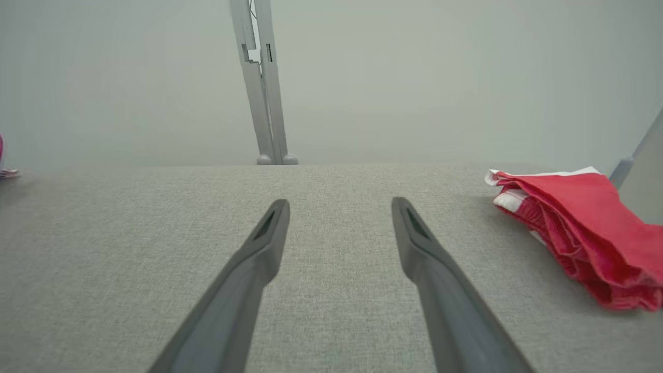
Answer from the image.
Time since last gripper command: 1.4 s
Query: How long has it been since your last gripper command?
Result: It has been 1.4 seconds since my last gripper command.
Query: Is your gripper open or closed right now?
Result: It's open
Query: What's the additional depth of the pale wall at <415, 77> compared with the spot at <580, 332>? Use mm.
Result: 412 mm
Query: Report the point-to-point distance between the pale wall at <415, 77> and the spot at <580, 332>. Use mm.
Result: 540 mm
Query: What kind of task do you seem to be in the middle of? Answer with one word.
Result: Folding
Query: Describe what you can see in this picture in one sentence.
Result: Two gripper fingers reach over a grey fabric-like surface, with a bundle of red and white cloth on the right and a metal post standing in front of a pale wall at the back.
